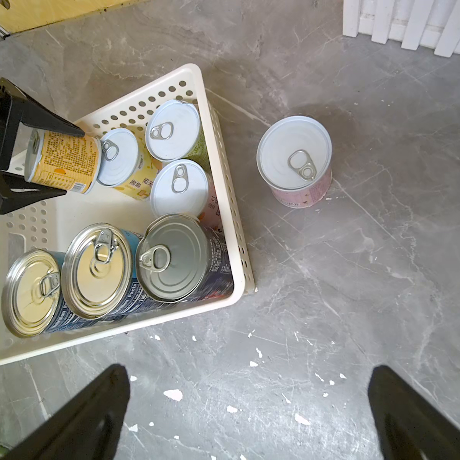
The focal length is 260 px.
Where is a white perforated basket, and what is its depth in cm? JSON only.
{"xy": [48, 222], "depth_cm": 42.3}
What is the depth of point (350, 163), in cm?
30.0
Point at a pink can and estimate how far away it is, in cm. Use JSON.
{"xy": [183, 190], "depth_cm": 29.4}
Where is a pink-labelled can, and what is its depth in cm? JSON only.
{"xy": [293, 150], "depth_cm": 26.2}
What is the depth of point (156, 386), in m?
0.329
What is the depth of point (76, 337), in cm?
29.0
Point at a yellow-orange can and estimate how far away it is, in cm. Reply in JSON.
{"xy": [63, 158], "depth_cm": 29.7}
